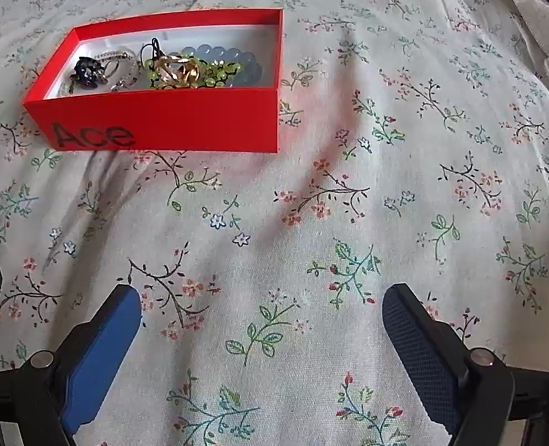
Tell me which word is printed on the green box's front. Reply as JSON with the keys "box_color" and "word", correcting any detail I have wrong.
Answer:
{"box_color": "red", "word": "Ace"}
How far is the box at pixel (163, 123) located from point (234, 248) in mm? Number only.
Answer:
90
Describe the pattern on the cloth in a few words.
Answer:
Small floral sprigs with leaves
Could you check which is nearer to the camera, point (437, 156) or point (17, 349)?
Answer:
point (17, 349)
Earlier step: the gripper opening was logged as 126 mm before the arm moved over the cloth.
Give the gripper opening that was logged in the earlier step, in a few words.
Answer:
126 mm
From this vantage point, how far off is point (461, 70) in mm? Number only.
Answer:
267
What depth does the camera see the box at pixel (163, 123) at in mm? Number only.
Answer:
199
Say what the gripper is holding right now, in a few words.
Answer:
Nothing; it's empty
